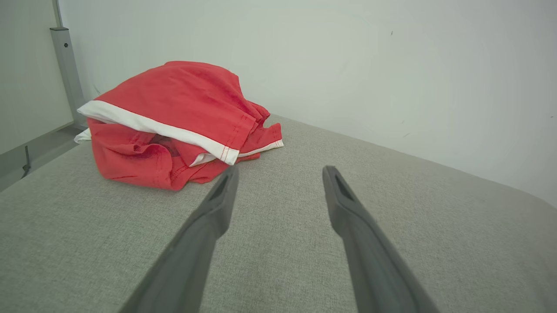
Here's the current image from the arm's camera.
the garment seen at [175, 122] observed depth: 24.7 centimeters
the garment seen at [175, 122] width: 19.3 centimeters
